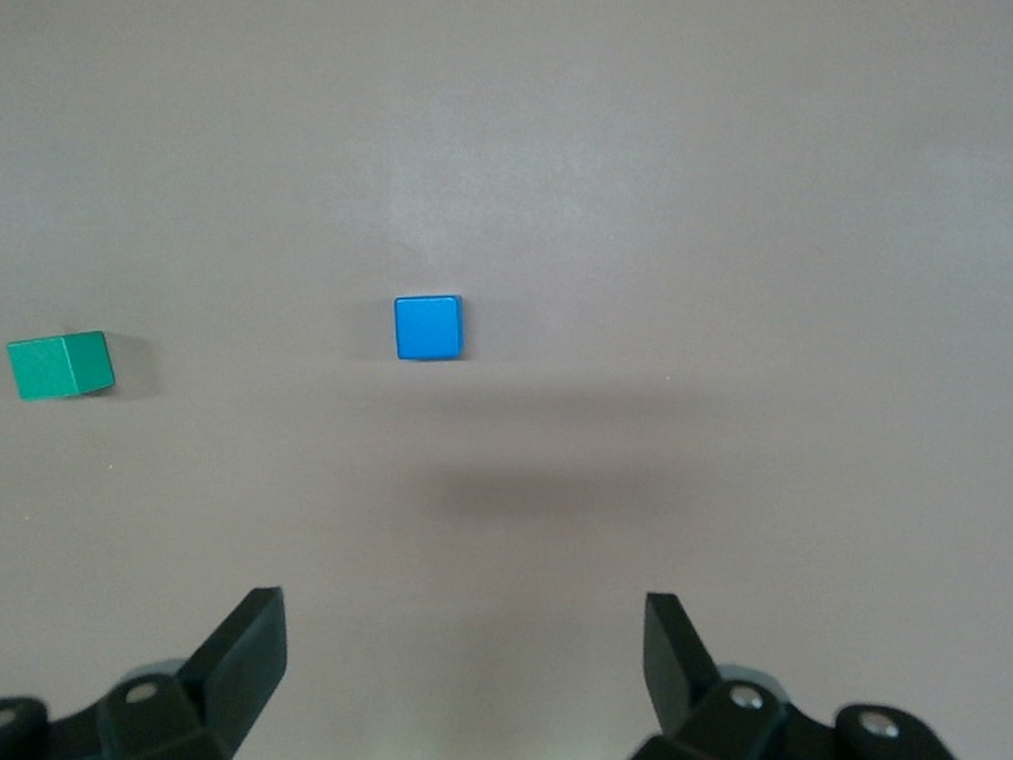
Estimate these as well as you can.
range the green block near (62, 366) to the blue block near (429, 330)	30.8 centimetres
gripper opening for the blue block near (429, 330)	5.7 centimetres
